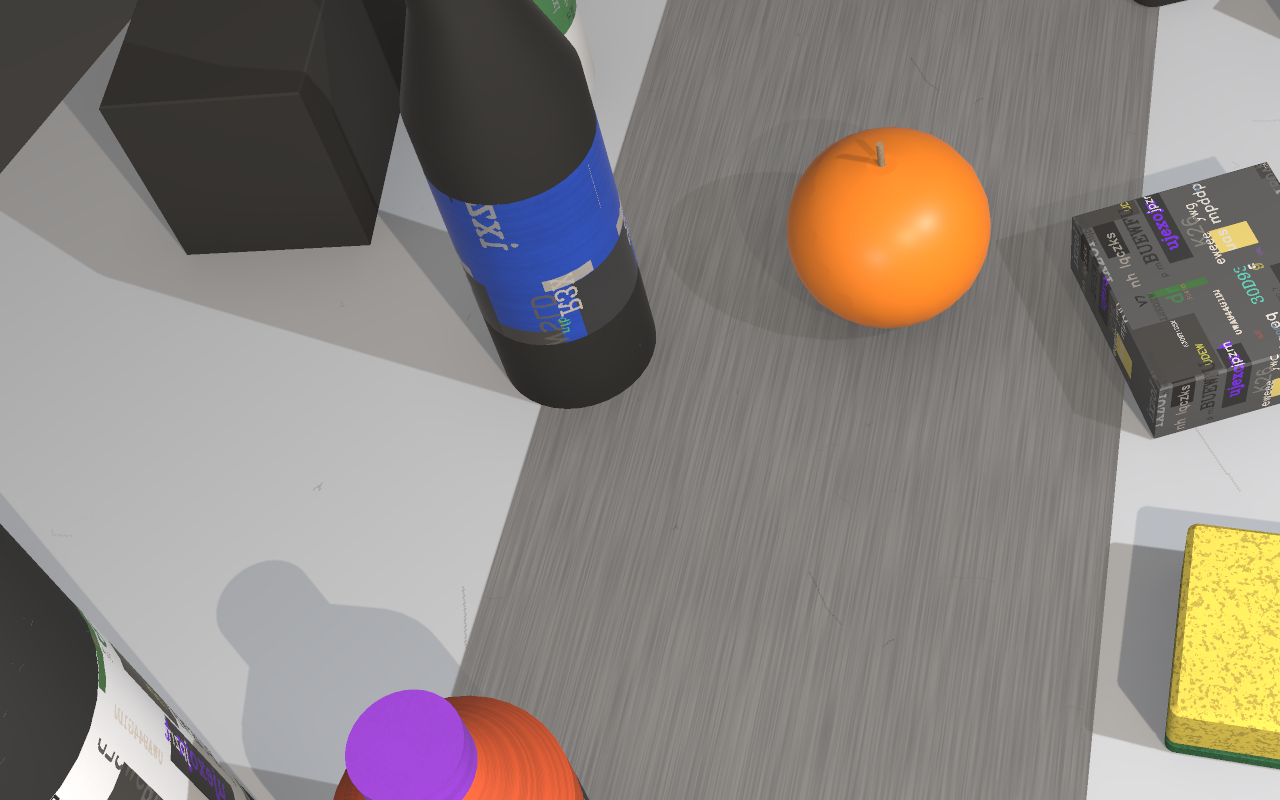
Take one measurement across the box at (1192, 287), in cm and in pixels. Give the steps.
Actual size ≈ 8.5 cm
Opposite edges: (1165, 191), (1229, 417)
Size in pixels = √((1229 − 1165)² + (417 − 191)²) = 235 px
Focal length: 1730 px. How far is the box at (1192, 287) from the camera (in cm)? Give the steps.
Depth = focal length × actual size / size in pixels = 1730 × 8.5 / 235 = 62.6 cm
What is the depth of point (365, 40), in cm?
71.5
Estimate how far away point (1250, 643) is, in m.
0.516
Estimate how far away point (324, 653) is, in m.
0.605
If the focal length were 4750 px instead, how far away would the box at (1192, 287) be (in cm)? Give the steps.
Depth = focal length × actual size / size in pixels = 4750 × 8.5 / 235 = 171.8 cm
